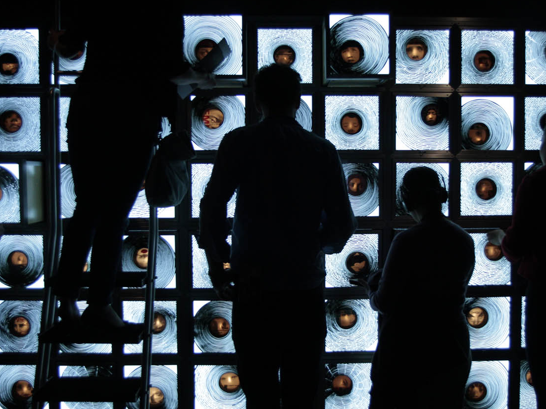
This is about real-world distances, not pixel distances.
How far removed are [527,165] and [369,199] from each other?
0.83 m

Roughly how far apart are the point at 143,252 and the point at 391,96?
1442 mm

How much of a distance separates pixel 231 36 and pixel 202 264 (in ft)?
3.65

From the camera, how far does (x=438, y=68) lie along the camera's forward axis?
210 cm

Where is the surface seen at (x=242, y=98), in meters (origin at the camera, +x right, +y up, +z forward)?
(-0.15, 0.51, 2.07)

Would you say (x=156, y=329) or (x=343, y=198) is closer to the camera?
(x=343, y=198)

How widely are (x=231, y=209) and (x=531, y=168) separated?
1.51 metres

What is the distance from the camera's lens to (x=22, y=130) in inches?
83.5

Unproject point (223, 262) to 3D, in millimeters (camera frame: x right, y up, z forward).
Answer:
(-162, -189, 1384)

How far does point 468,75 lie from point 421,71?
23 centimetres

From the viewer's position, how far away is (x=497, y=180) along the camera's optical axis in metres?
2.09

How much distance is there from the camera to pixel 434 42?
6.90ft

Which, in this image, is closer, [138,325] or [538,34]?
[138,325]

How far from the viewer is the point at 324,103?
81.2 inches

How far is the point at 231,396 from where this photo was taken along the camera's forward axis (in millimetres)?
2126

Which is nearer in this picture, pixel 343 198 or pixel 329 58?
pixel 343 198

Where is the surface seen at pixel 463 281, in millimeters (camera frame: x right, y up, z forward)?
(645, -262, 1405)

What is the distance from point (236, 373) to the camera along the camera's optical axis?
215 cm

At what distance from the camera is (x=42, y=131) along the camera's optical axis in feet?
6.89

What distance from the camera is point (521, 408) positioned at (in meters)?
2.13

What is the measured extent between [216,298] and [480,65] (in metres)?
1.77
